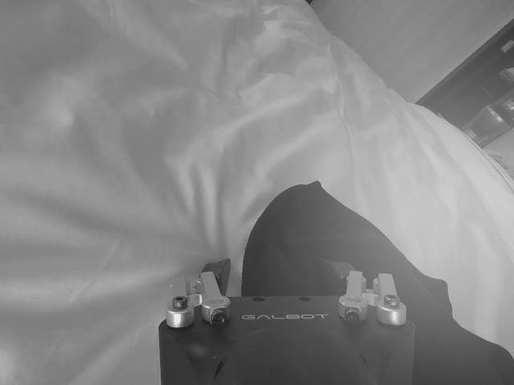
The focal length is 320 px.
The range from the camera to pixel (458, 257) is 48.9cm.
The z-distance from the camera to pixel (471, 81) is 293.7cm.
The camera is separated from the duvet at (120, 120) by 21.4cm.
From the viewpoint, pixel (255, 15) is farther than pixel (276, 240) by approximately 41.0cm.
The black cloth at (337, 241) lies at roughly 24.8cm from the camera.
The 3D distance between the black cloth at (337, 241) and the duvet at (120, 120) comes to 18.1cm.
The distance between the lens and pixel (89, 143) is 18.4cm.
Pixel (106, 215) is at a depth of 16.3cm.
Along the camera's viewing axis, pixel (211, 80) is 36.6cm out.
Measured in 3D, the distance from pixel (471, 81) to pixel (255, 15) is 313.9cm.
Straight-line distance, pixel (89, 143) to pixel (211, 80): 21.4cm.
